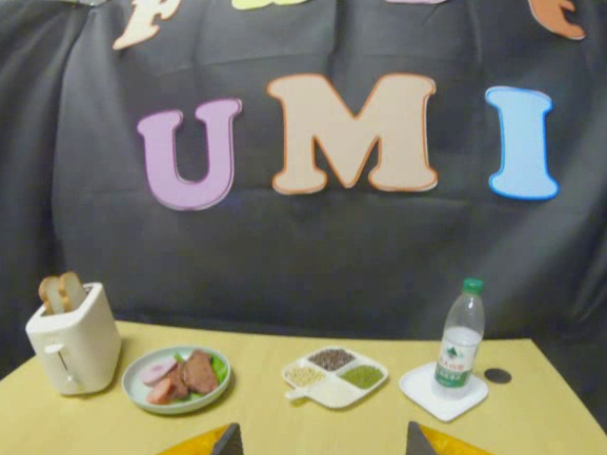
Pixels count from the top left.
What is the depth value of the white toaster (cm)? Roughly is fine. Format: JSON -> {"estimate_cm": 48}
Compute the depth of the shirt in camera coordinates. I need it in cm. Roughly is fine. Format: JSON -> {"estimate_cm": null}
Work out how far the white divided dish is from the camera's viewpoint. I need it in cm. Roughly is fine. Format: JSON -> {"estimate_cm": 54}
